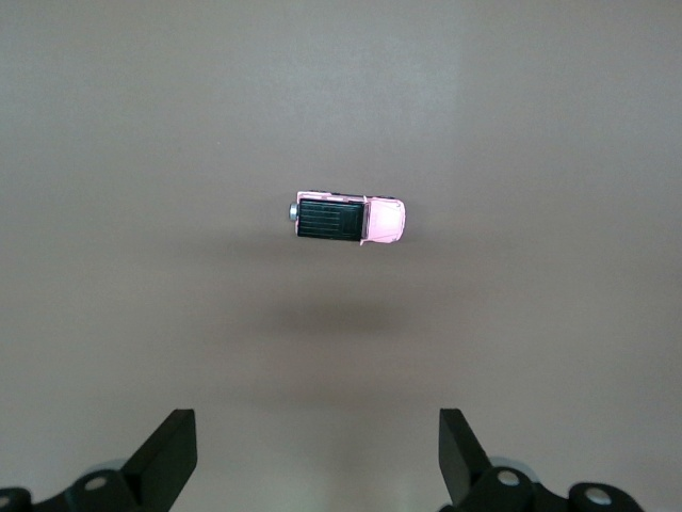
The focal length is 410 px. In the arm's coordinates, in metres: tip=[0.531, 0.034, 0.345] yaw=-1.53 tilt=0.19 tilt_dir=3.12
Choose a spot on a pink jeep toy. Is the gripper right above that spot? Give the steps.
Pink jeep toy: pixel (330, 216)
Where the gripper would land: (338, 240)
Offset right in the picture ≈ -0.007 m
Offset up in the picture ≈ 0.029 m
Picture right, in the arm's axes = (cos(yaw), sin(yaw)) = (cos(-1.53), sin(-1.53)) = (0.041, -0.999)
Picture up, in the arm's axes = (-sin(yaw), cos(yaw)) = (0.999, 0.041)
Move = offset right × picture right + offset up × picture up = -0.007 × (0.041, -0.999) + 0.029 × (0.999, 0.041) = (0.029, 0.008) m
New position = tip + move = (0.531, 0.034) + (0.029, 0.008) = (0.560, 0.042) m
Distance to move = √(0.029² + 0.008²) = 0.030 m
Lined up (within 0.02 m)? 0.030 ≥ 0.02, so no
